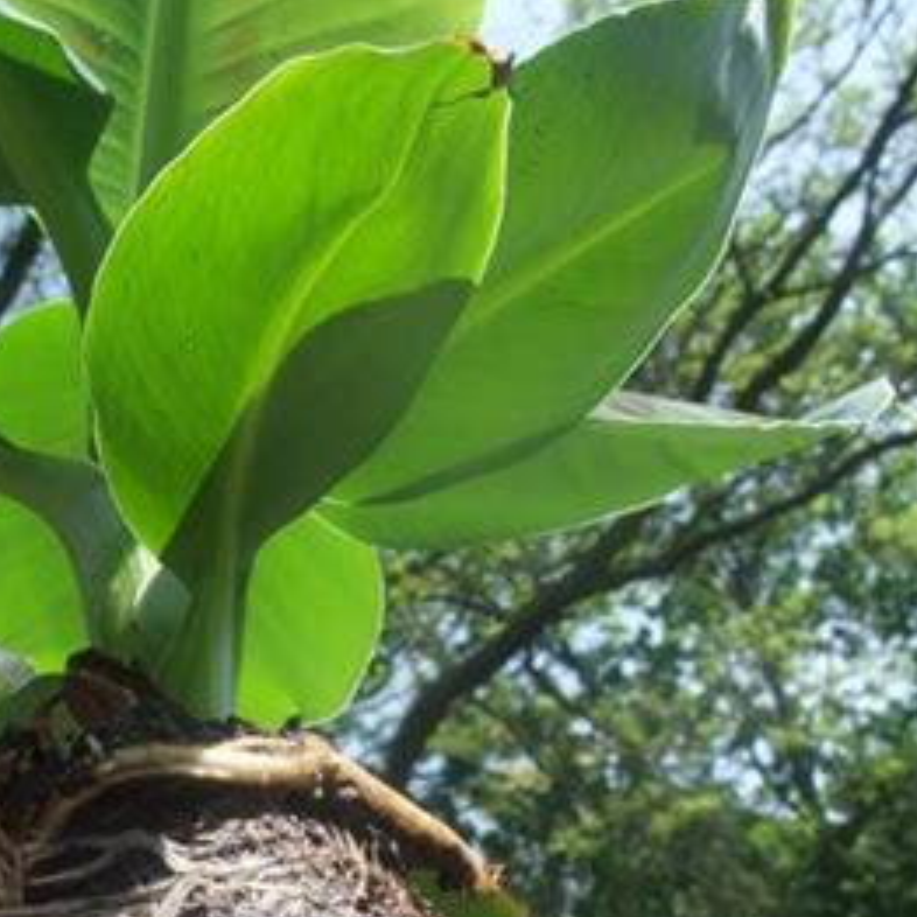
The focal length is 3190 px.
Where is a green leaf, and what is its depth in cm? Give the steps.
Pixel: (285, 309)
Edge pixels: (166, 673), (418, 50)
Apparent size = √((418 − 166)² + (673 − 50)²) = 672 px
Actual size ≈ 7.7 cm
Depth = focal length × actual size ÷ apparent size = 3190 × 7.7 ÷ 672 = 36.6 cm
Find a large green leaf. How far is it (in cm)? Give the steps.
Pixel: (607, 467)
Edge pixels: (348, 530), (887, 397)
Apparent size = √((887 − 348)² + (530 − 397)²) = 555 px
Actual size ≈ 7.7 cm
Depth = focal length × actual size ÷ apparent size = 3190 × 7.7 ÷ 555 = 44.3 cm
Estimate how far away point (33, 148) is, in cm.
40.4
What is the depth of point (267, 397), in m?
0.38
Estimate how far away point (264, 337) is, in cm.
36.9
